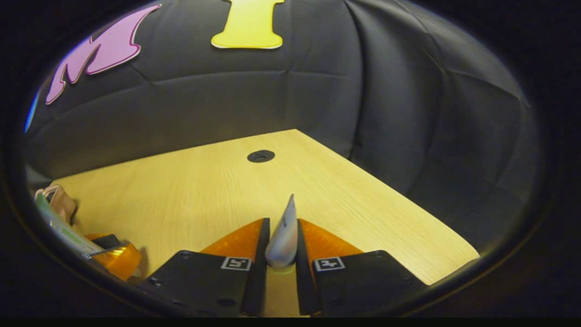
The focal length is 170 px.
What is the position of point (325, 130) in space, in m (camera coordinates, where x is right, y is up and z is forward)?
(0.136, 0.141, 0.607)

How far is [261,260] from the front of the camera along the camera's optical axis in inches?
3.01

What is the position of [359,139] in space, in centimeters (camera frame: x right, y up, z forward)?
(30.1, 11.5, 65.6)

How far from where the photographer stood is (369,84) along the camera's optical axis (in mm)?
487

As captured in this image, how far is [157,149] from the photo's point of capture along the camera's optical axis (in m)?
0.391

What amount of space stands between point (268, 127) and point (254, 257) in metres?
0.477

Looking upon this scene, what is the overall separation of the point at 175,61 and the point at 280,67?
30.3 cm

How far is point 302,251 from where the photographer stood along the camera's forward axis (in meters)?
0.090

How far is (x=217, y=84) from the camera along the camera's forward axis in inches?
13.86

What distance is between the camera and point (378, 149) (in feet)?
1.955

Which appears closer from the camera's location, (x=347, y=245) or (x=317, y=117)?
(x=347, y=245)

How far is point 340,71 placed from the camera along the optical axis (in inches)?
17.83

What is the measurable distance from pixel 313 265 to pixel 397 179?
0.660m

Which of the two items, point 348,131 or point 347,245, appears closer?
point 347,245

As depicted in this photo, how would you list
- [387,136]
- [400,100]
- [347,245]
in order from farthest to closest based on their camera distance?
1. [387,136]
2. [400,100]
3. [347,245]

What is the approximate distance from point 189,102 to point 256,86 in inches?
7.62

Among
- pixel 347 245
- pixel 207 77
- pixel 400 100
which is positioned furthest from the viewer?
pixel 400 100

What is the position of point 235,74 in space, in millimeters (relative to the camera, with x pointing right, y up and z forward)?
(-139, 268, 354)

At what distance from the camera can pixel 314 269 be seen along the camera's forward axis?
0.064m

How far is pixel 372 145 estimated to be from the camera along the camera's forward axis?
612mm

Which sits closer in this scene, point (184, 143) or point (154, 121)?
point (154, 121)

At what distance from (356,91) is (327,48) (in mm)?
229

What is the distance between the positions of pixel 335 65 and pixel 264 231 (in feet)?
1.854
